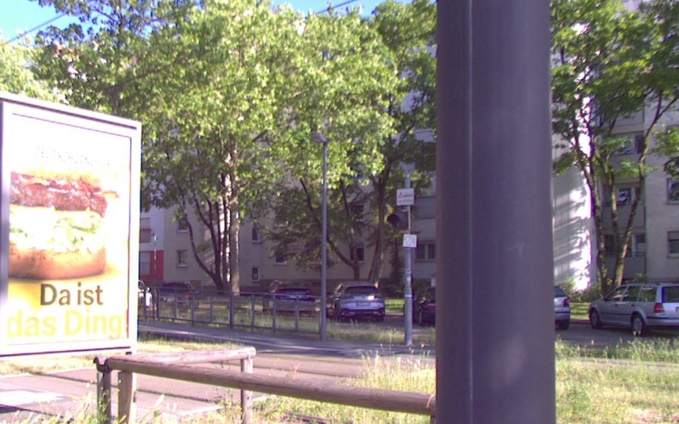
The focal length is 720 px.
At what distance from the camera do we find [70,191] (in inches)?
219

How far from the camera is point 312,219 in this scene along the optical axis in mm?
38288

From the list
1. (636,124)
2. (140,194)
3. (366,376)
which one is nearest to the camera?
(140,194)

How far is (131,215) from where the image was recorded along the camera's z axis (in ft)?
19.8

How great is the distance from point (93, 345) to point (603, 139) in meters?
32.8

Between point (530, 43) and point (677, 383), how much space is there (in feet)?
30.4

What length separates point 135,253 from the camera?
19.7 ft

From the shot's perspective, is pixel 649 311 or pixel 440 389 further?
pixel 649 311

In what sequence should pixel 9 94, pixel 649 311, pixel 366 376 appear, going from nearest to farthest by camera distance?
pixel 9 94, pixel 366 376, pixel 649 311

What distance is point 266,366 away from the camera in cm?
1176

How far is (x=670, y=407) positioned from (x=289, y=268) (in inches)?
1752

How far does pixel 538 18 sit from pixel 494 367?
32.6 ft

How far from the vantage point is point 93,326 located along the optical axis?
565cm

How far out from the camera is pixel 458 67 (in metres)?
2.15

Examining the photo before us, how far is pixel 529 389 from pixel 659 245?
35.1 metres

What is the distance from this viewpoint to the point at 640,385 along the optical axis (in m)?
9.95

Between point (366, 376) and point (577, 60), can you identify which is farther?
point (366, 376)

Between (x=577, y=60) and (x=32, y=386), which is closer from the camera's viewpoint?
(x=577, y=60)

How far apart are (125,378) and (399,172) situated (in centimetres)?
3327

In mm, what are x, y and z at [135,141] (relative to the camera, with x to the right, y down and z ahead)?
(-1795, -606, 6161)

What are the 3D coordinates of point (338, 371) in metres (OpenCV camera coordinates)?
(-0.03, 2.41, 11.14)

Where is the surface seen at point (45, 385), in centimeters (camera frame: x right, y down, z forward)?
(-387, 222, 891)

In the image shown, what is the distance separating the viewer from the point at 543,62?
2.05 metres
